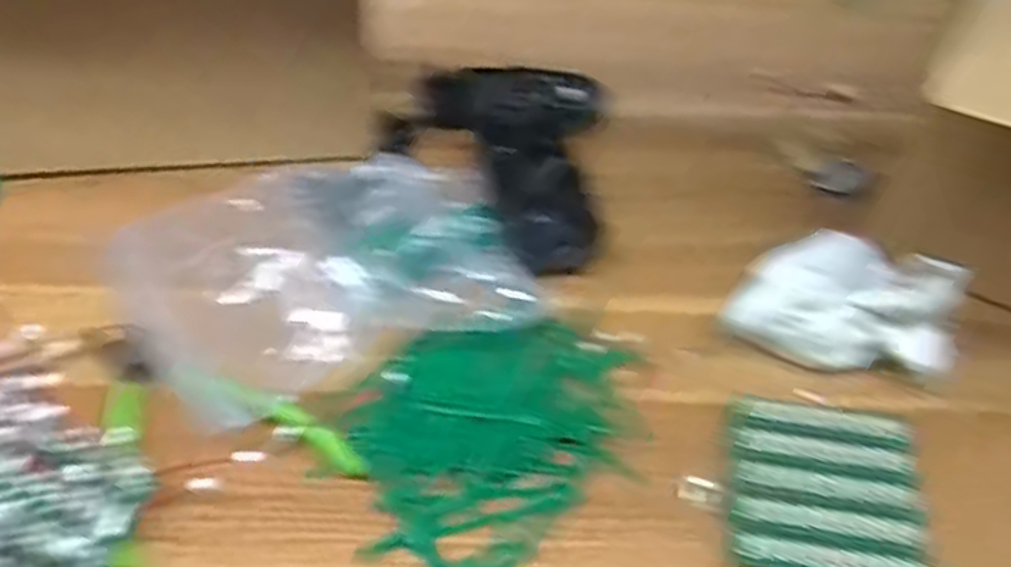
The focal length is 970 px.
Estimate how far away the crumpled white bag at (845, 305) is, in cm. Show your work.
Endpoints: (732, 292), (958, 355)
Real size ≈ 11.7 cm
Size in the image = √((958 - 732)² + (355 - 292)²) = 235 px
Distance from the camera = focal length · real size / size in the image = 970 · 11.7 / 235 = 48.3 cm
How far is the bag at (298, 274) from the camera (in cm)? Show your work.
Endpoints: (127, 318), (482, 190)
Real size ≈ 18.6 cm
Size in the image = √((482 - 127)² + (318 - 190)²) = 377 px
Distance from the camera = focal length · real size / size in the image = 970 · 18.6 / 377 = 47.9 cm
